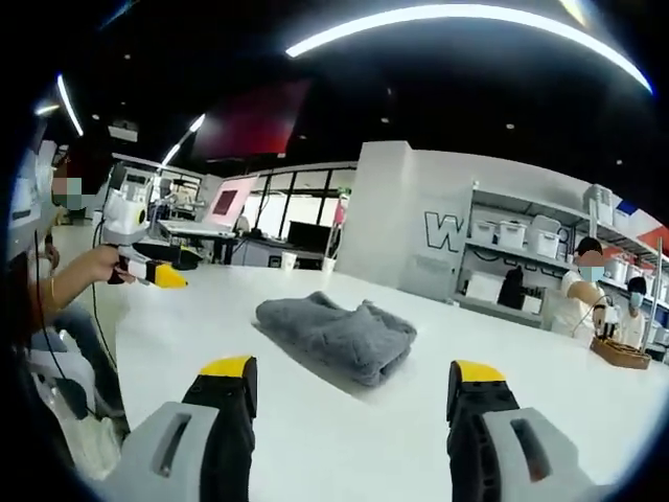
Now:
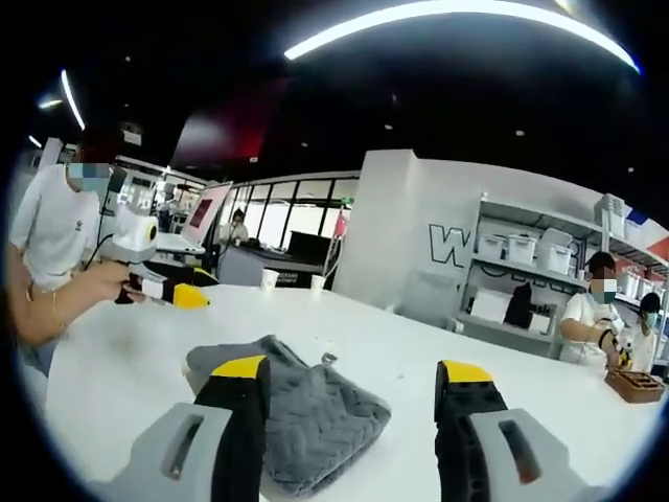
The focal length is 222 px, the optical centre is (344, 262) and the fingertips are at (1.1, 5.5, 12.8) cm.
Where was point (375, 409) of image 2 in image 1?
[405, 328]
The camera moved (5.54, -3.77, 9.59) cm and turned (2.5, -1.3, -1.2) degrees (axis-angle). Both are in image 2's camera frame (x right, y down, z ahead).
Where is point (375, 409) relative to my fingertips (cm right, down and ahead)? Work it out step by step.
Match in image 1: (405, 328)
Lens distortion: too large to triangulate
Estimated depth ≈ 20.6 cm
Right of the camera ≈ 3.4 cm
Down from the camera ≈ 16.4 cm
Offset = (right, down, depth) - fingertips = (3.4, 16.4, 20.6) - (1.1, 5.5, 12.8) = (2.3, 10.9, 7.8) cm
Between the fingers? no
